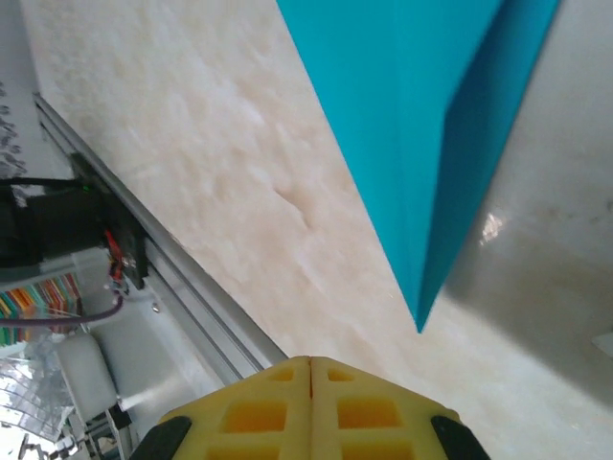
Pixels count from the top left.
Of point x=297, y=363 and point x=207, y=25, the camera is farther from point x=207, y=25.
The actual distance between point x=391, y=392 and point x=195, y=281 is close to 0.211 m.
Of point x=195, y=281 and point x=69, y=73, the one sitting further away is point x=69, y=73.
Judging by eye, point x=123, y=412 is 0.689 m from the camera.
The Euclidean distance from point x=297, y=363 to point x=127, y=109 measures 0.254 m.
The difference in camera distance, point x=127, y=109 minus point x=391, y=392, is 0.198 m.
The straight-line distance between point x=123, y=412 and point x=69, y=73 is 0.593 m.
